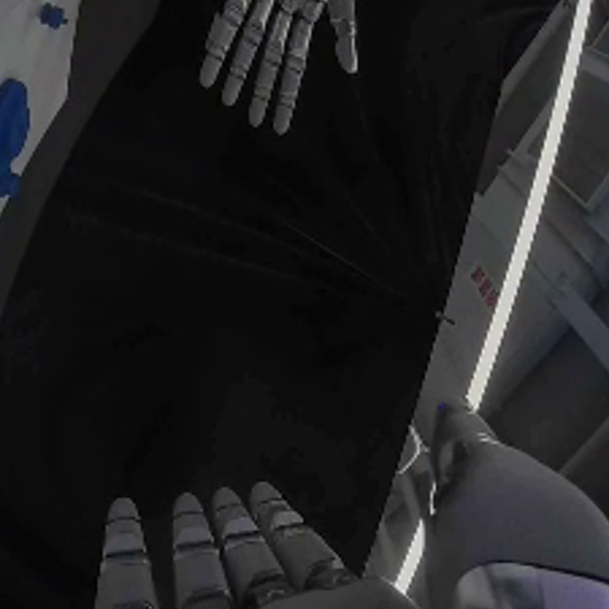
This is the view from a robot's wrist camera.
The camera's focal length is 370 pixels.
Assess if the spot at pixel column 372, row 236 is at a larger distance from the camera than the spot at pixel column 142, row 28. (yes/no)

Yes.

Quick one: the spot at pixel column 431, row 255 or the spot at pixel column 599, row 336, which is farther out from the camera?

The spot at pixel column 599, row 336.

Straight-line distance, the spot at pixel column 372, row 236 to the spot at pixel column 599, row 336?

Approx. 1.497 m.

